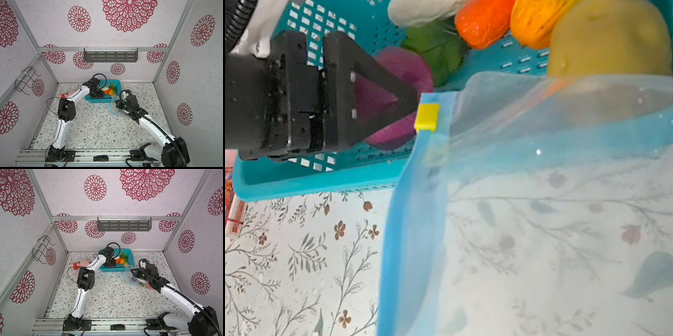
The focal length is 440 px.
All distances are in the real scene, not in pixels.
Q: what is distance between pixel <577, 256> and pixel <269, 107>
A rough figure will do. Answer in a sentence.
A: The vector from pixel <577, 256> to pixel <269, 107> has a length of 21cm.
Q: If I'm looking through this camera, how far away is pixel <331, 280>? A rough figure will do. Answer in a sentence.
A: The depth of pixel <331, 280> is 40cm.
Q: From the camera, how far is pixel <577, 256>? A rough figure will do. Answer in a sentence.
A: The range from the camera to pixel <577, 256> is 29cm.
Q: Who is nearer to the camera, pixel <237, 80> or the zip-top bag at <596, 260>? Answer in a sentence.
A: Of pixel <237, 80> and the zip-top bag at <596, 260>, the one in front from the camera's view is pixel <237, 80>.
